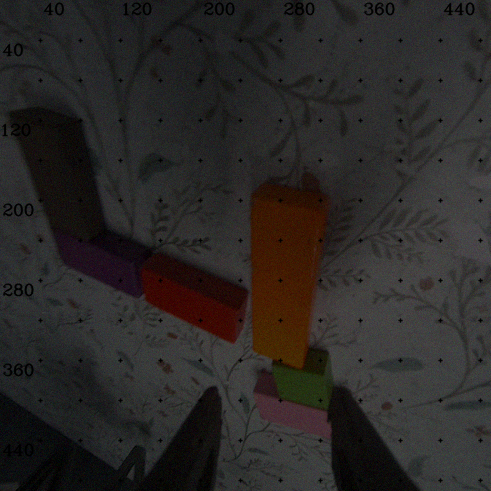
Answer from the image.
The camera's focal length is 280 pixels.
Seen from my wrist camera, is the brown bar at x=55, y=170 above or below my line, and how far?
2.2 inches up in the wrist view.

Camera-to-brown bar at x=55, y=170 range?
Depth: 5.5 inches.

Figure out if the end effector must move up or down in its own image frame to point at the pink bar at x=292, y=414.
Down, in its own frame.

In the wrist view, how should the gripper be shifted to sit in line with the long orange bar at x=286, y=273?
Roughly 0.0 inches right and 0.9 inches up.

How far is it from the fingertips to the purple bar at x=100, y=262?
Looks like 5.4 inches.

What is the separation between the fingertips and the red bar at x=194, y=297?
3.0 inches.

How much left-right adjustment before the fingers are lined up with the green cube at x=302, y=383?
Should be 0.4 inches right.

